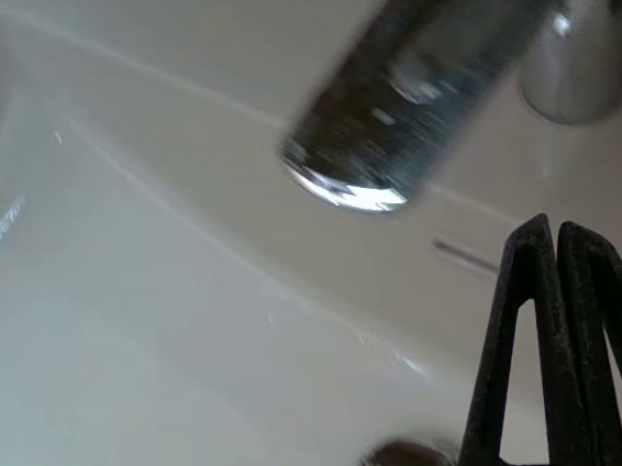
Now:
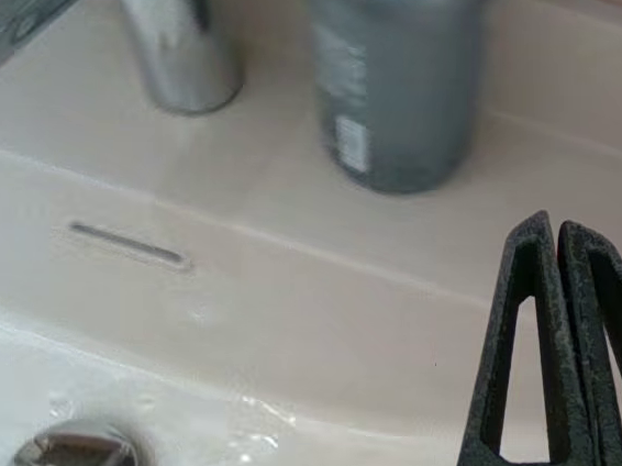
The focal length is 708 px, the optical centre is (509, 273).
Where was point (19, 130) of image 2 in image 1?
hidden
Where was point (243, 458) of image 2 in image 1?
out of view
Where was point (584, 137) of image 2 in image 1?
out of view
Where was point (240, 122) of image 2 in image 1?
out of view
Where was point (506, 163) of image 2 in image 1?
out of view
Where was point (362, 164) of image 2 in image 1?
out of view
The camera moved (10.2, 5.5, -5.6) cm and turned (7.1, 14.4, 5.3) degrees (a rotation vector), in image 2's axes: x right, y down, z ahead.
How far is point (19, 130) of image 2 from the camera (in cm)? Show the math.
In image 1: hidden, so can't triangulate
Depth ≈ 35.8 cm
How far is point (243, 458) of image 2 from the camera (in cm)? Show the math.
In image 1: out of view, so can't triangulate
Depth ≈ 38.2 cm
